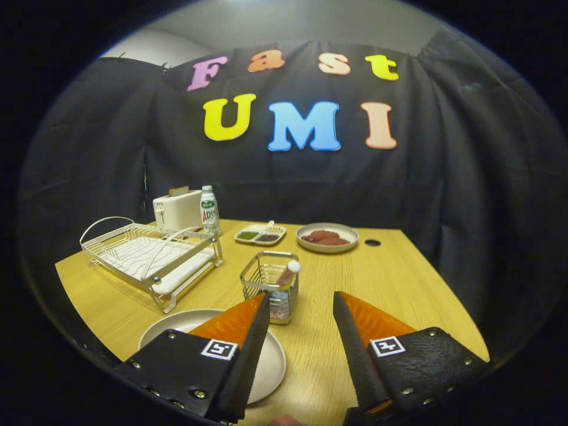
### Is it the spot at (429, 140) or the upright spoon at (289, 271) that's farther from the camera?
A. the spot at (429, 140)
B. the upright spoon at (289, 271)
A

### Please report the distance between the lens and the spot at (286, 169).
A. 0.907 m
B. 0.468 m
A

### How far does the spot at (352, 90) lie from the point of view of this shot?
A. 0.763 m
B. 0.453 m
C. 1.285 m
A

